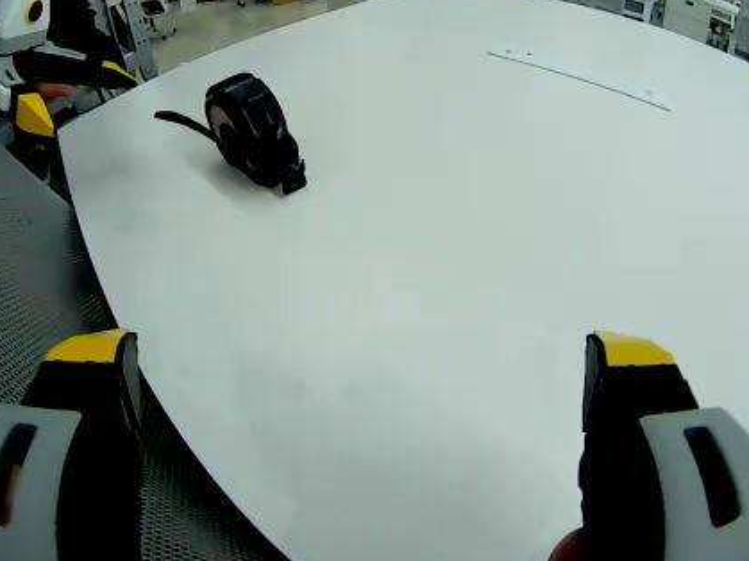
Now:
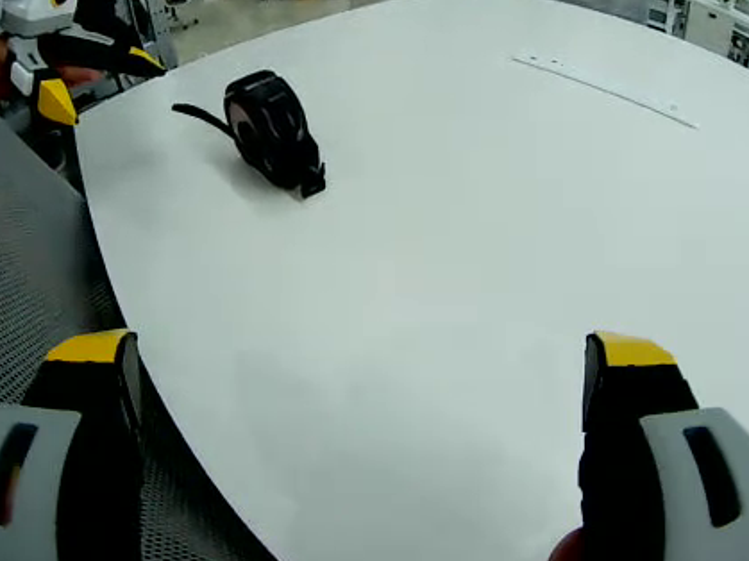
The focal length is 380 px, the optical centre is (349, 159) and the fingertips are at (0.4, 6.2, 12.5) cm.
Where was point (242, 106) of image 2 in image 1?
[222, 108]
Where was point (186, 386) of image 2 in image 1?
[184, 388]
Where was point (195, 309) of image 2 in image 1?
[187, 310]
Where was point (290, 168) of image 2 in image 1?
[271, 167]
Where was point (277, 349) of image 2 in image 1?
[270, 344]
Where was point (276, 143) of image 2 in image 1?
[256, 142]
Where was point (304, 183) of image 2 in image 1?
[285, 180]
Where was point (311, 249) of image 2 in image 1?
[297, 245]
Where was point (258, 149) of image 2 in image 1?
[239, 149]
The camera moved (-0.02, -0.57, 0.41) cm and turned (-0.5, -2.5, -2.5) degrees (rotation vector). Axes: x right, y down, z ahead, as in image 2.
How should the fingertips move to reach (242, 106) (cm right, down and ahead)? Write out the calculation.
Same point in image 1: (222, 108)
Lens distortion: small
With the camera's turn undone = (222, 108) rotated by (0.5, 2.5, 2.5) degrees = (242, 100)
Disparity in y = 100 - 106 = -6 px, too small to triangulate
Depth ~ 29.4 cm
Right of the camera ~ -8.6 cm
Down from the camera ~ -4.3 cm
Offset = (right, down, depth) - fingertips = (-8.6, -4.3, 29.4) - (0.4, 6.2, 12.5) = (-9.0, -10.5, 16.9) cm
Is that point where the fingertips would close? no
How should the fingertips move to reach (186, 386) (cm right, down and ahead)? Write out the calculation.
Same point in image 1: (184, 388)
Lens distortion: too large to triangulate
Depth ~ 17.3 cm
Right of the camera ~ -9.2 cm
Down from the camera ~ 12.9 cm
Offset = (right, down, depth) - fingertips = (-9.2, 12.9, 17.3) - (0.4, 6.2, 12.5) = (-9.6, 6.7, 4.8) cm
Is that point where the fingertips would close? no
